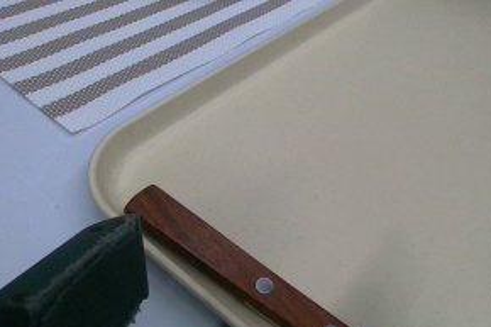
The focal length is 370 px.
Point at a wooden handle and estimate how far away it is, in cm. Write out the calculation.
Pixel: (173, 224)
Endpoints: (231, 290), (253, 260)
Size in the image = √((253 − 231)² + (290 − 260)²) = 37 px
Physical size ≈ 1.3 cm
Depth = focal length × physical size / size in the image = 370 × 1.3 / 37 = 13.0 cm
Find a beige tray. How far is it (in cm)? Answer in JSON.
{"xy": [427, 117], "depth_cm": 21.4}
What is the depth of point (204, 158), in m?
0.171
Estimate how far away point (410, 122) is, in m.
0.209
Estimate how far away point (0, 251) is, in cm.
13.4
